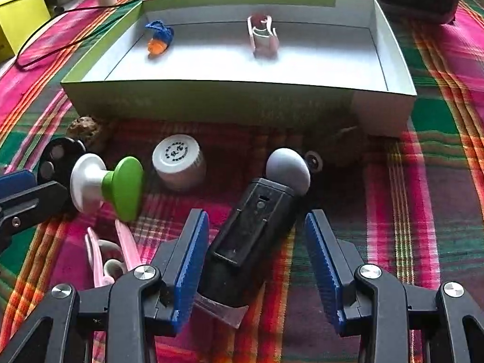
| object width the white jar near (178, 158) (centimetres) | 2.7 |
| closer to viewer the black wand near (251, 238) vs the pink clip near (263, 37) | black wand |
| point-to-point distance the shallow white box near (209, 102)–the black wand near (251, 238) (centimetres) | 8.9 |
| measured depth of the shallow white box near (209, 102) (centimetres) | 17.1 |
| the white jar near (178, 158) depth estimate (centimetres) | 14.7 |
